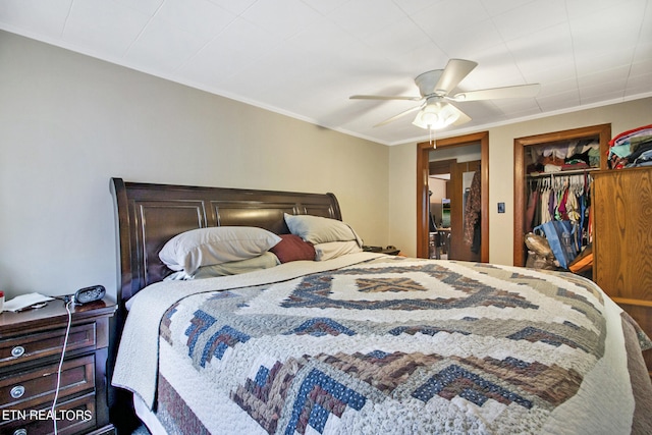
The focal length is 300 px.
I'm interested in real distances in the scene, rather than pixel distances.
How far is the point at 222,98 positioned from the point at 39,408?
2.35 m

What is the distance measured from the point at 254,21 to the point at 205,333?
164cm

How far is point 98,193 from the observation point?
202 centimetres

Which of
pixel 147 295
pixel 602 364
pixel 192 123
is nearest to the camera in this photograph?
pixel 602 364

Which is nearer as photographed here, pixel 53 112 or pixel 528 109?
pixel 53 112

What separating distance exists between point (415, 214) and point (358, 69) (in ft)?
8.36

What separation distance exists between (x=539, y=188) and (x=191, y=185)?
4051 mm

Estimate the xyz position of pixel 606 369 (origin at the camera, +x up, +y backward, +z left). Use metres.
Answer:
(-0.42, -0.84, -0.78)

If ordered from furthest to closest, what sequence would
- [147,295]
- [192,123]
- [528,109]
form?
[528,109] > [192,123] > [147,295]

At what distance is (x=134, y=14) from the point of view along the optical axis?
164cm

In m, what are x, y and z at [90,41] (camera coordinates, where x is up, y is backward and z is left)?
(1.10, -1.89, 1.48)

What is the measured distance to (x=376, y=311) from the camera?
122 centimetres

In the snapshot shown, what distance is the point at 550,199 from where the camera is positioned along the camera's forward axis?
363cm

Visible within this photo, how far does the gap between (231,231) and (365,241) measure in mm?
2416

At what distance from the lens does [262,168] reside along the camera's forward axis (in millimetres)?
2947

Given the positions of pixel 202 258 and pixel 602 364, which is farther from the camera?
pixel 202 258

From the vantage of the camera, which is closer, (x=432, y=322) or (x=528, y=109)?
(x=432, y=322)

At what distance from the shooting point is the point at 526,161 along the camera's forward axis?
12.2 ft

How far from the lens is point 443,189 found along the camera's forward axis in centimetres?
691

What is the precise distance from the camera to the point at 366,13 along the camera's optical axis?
1642 mm

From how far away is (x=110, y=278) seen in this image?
205 cm

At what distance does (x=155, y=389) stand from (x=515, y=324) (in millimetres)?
1558

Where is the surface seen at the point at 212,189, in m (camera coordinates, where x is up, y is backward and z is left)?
(0.23, -2.52, 0.95)
